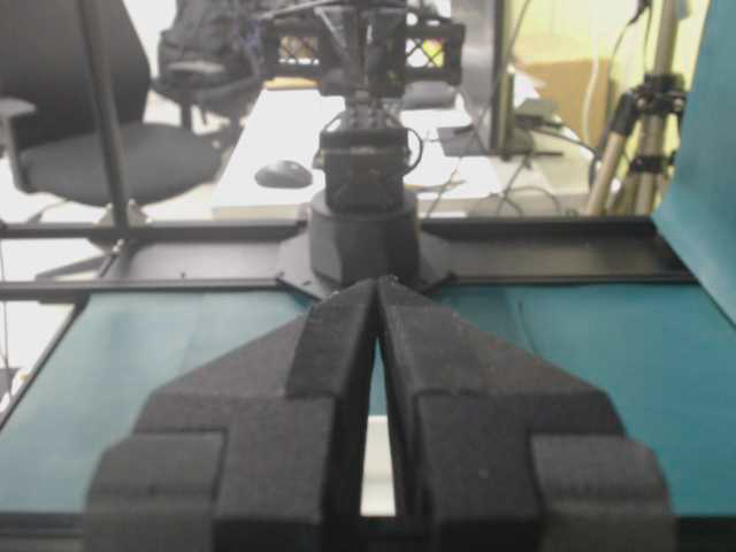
How far back from the lens is point 29,260, in m?
0.90
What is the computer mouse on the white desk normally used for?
Moving a pointer on a computer
At what distance from the camera does point 43,191 appear, in m?
2.04
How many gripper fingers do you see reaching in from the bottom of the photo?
There are two gripper fingers.
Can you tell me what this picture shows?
A dark gripper reaches over a teal work surface, with a black robot arm mount on a metal frame opposite and a cluttered white desk and office chairs behind it.
am i right that the point at 376,467 is further from camera than point 674,293
Nope.
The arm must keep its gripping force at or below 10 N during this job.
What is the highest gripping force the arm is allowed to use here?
The gripping force limit is 10 N.
